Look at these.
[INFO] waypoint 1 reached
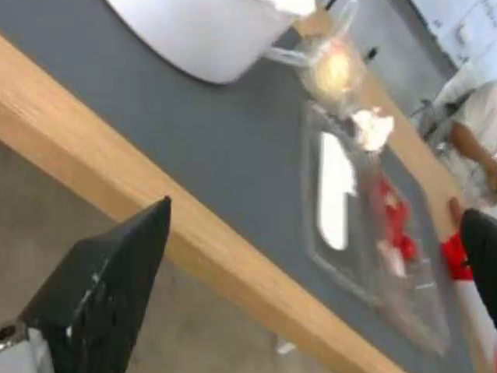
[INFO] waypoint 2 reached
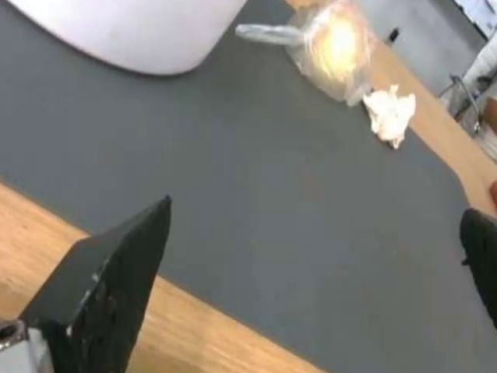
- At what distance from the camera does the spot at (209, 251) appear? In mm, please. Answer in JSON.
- {"estimate_mm": 215}
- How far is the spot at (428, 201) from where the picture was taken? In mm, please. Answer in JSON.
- {"estimate_mm": 450}
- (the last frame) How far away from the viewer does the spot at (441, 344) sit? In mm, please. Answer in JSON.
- {"estimate_mm": 304}
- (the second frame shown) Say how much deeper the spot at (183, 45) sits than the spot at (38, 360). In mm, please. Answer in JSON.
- {"estimate_mm": 178}
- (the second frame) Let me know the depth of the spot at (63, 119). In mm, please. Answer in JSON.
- {"estimate_mm": 204}
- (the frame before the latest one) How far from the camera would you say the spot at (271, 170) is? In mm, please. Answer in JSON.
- {"estimate_mm": 359}
